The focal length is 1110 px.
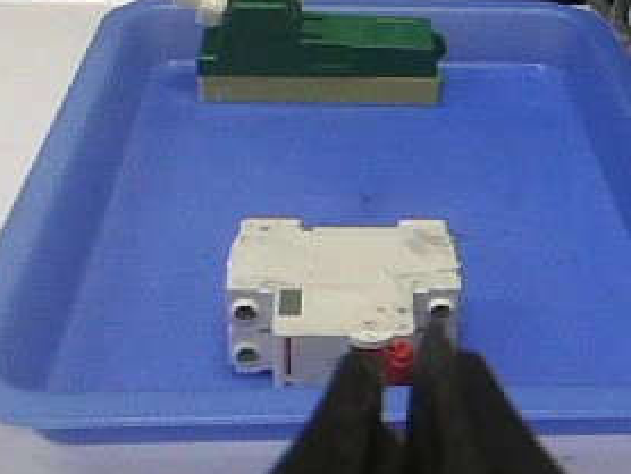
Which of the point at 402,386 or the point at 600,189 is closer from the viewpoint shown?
the point at 402,386

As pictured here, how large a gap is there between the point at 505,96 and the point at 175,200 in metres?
0.183

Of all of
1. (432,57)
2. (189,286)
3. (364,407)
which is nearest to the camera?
(364,407)

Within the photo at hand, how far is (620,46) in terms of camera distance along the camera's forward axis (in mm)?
539

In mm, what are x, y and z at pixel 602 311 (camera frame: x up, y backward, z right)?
(-28, -405, 106)

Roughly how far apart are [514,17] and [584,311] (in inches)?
8.87

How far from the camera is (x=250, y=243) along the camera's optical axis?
382 millimetres

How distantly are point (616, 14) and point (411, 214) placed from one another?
0.218 meters

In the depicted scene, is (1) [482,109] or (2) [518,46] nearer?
(1) [482,109]

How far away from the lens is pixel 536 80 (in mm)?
571

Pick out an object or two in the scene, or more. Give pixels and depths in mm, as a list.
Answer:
- blue tray (595,196): 472 mm

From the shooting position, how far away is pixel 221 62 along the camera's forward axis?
541mm

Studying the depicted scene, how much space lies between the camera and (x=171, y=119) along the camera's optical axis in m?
0.539

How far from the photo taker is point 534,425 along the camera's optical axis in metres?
0.334

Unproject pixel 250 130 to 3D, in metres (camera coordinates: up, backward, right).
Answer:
(0.050, -0.527, -0.030)

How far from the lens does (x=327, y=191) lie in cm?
48.1

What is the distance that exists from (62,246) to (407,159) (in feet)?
0.530

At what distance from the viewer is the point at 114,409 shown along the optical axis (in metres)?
0.328
